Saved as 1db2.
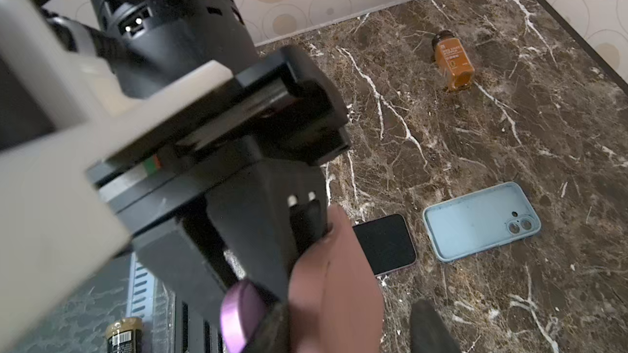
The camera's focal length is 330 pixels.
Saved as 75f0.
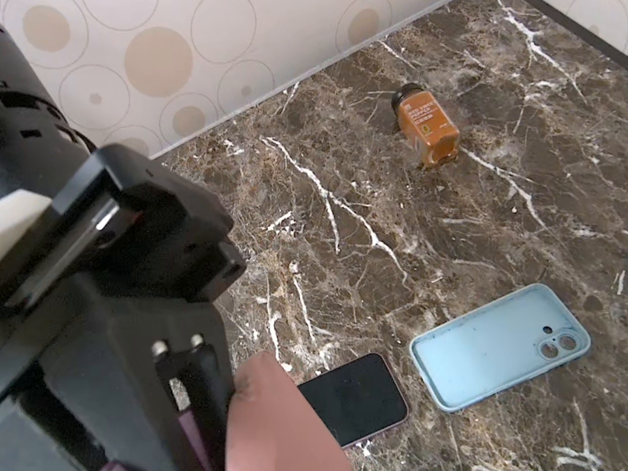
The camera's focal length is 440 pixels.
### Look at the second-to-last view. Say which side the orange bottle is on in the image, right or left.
right

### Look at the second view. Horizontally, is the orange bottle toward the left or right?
right

